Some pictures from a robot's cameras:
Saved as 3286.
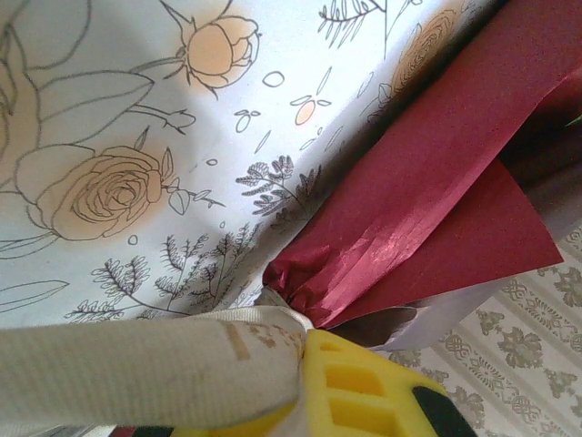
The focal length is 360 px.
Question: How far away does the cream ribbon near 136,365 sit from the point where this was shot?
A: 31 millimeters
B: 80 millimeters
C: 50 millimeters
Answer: C

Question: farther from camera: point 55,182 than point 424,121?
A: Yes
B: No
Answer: B

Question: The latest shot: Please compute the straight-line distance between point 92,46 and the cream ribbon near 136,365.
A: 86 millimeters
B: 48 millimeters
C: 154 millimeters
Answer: B

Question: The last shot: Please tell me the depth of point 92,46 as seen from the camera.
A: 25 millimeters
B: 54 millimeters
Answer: B

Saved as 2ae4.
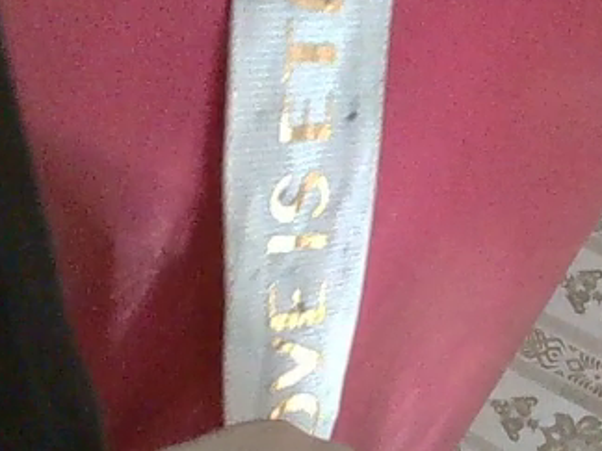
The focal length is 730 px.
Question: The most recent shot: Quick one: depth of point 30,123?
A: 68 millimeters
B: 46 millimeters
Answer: A

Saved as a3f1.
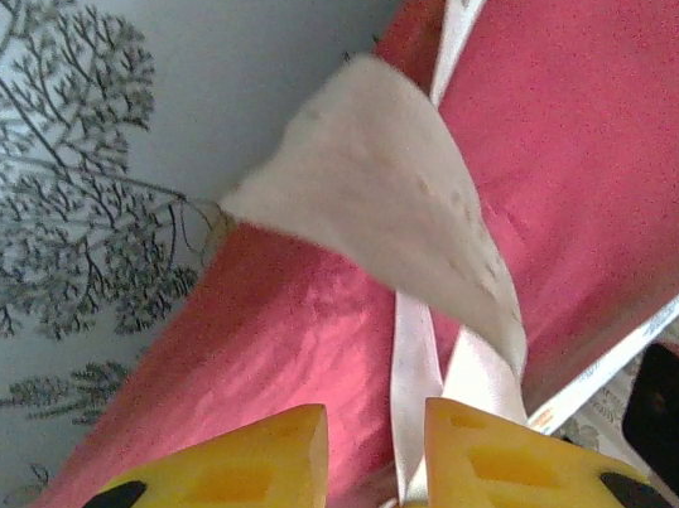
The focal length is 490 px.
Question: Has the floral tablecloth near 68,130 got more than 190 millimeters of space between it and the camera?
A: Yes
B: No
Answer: B

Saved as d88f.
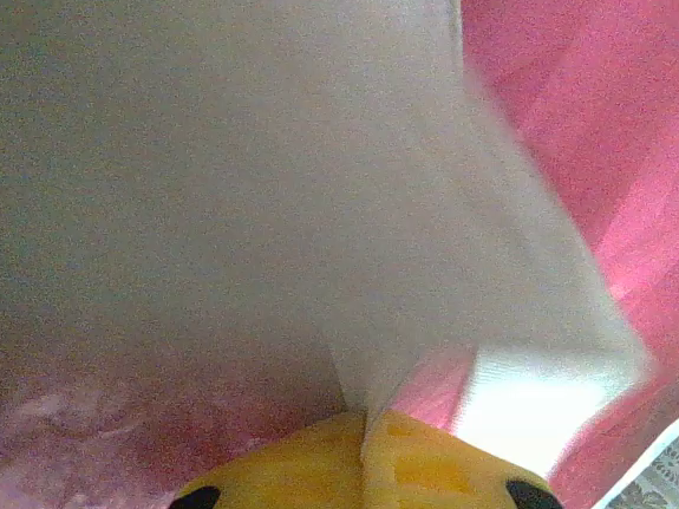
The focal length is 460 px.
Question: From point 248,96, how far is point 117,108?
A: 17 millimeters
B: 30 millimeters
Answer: A

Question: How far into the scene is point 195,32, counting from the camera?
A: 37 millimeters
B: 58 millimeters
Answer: B

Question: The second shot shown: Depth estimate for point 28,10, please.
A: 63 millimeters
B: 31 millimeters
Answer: A

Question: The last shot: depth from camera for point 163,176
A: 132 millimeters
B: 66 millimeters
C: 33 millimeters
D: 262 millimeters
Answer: B

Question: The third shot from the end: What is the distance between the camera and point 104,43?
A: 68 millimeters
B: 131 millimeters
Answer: A

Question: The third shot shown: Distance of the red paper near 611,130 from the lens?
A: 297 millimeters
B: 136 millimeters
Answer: B

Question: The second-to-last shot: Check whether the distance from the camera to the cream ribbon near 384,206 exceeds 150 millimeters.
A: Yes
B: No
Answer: B

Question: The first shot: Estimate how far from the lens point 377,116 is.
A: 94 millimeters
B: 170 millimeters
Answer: B

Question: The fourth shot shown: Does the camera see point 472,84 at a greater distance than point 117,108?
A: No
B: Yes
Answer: B

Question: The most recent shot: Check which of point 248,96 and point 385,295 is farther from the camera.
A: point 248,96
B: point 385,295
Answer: B

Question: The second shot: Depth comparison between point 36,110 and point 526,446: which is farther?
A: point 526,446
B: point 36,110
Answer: A

